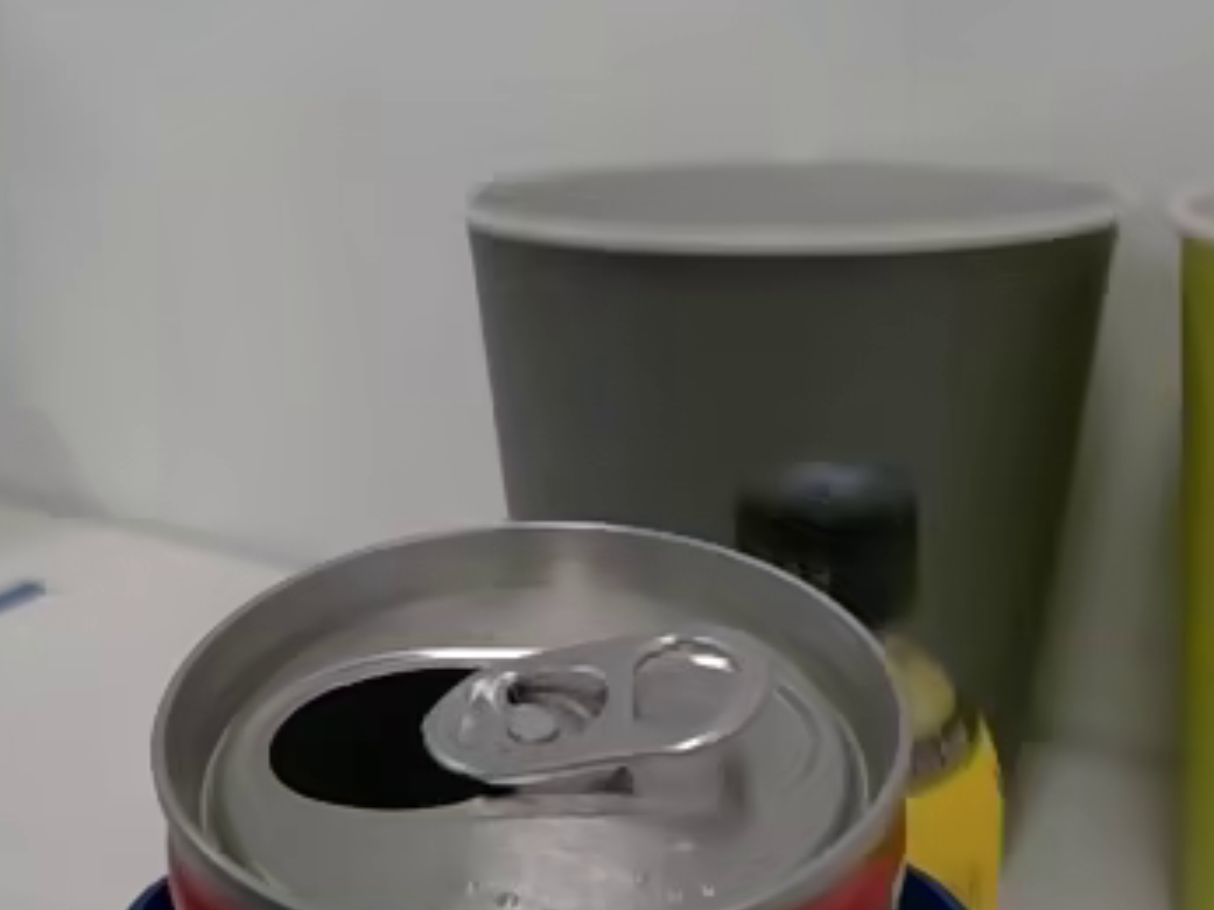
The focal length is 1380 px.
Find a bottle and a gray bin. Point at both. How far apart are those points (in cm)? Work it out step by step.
Bottle: at (855, 533), depth ≈ 21.4 cm
Gray bin: at (662, 348), depth ≈ 34.4 cm
Gap across the image ≈ 3.9 cm
Depth gap = 34.4 - 21.4 = 13.0 cm
Straight-line distance = √(gap across the image² + depth gap²) = √(3.9² + 13.0²) = 13.6 cm
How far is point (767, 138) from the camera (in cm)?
51.5
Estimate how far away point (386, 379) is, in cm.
64.9
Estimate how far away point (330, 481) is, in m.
0.688
